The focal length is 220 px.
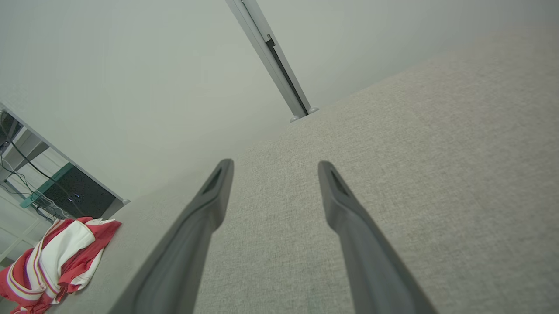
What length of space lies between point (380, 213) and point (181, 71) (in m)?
0.702

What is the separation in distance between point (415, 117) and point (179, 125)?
0.758 m

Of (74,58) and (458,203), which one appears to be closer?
(458,203)

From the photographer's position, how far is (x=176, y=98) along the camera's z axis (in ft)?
2.377

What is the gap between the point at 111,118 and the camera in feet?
2.607

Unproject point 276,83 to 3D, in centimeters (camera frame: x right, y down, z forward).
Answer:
(-0.6, -22.4, 67.1)

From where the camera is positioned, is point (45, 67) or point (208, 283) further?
point (45, 67)

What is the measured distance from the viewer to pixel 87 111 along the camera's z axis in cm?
78.4

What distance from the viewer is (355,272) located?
65mm

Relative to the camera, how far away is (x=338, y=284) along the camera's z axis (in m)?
0.161

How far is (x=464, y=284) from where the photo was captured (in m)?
0.125

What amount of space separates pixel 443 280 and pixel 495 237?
0.045 meters

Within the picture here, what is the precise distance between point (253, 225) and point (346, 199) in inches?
7.51

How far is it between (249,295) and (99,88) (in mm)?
881

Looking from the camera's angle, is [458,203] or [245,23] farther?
[245,23]

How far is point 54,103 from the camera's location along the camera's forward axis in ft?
2.522

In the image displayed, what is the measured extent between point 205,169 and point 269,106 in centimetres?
33.3

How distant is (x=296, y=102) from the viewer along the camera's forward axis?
709 mm

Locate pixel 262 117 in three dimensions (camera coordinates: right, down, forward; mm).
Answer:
(-55, -129, 742)

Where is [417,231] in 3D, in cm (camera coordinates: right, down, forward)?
(10.6, 5.9, 15.9)

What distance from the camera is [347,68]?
622mm

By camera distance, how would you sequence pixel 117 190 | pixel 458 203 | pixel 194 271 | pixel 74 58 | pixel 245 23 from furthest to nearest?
pixel 117 190
pixel 74 58
pixel 245 23
pixel 458 203
pixel 194 271

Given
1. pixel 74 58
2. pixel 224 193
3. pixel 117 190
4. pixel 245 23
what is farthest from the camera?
pixel 117 190
